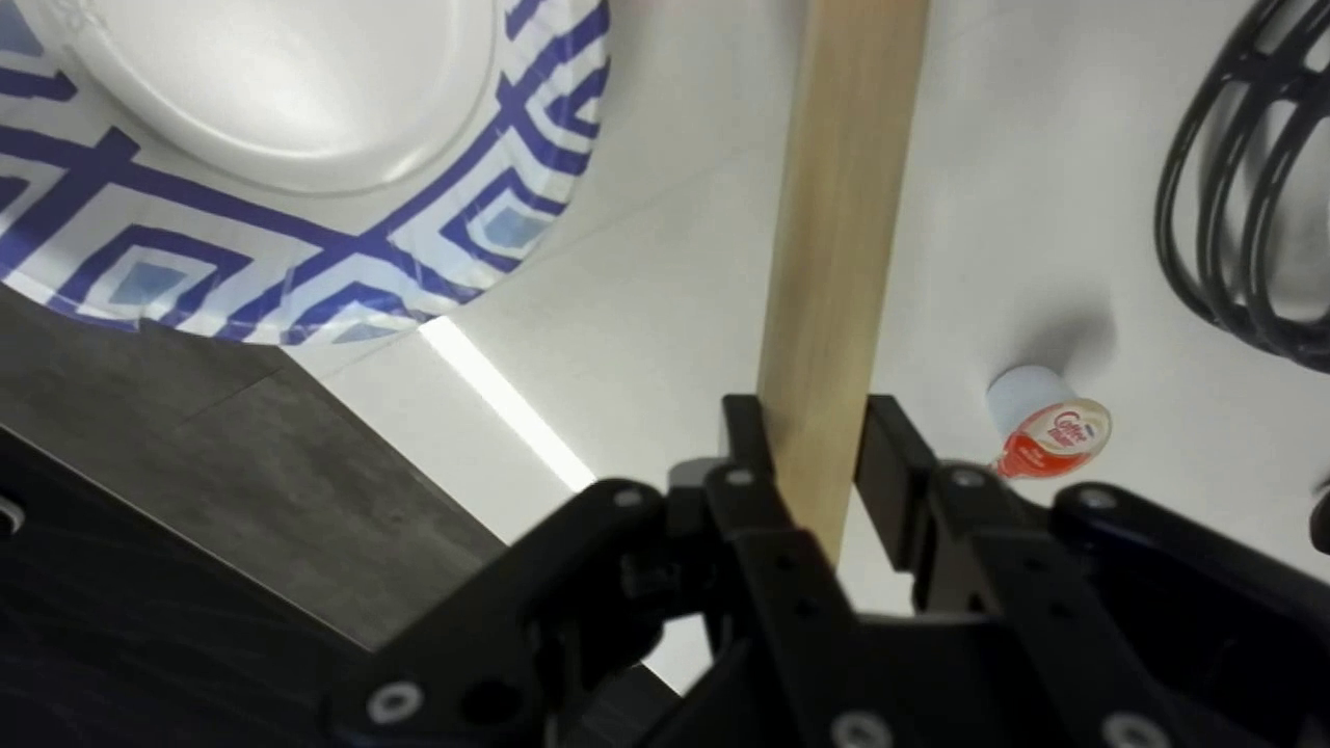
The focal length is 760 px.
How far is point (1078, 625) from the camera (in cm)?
8.6
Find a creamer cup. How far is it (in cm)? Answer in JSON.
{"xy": [1049, 435], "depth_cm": 25.0}
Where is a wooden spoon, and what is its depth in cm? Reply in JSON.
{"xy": [844, 207], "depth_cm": 14.3}
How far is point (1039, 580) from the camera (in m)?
0.095
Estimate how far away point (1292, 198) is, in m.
0.233
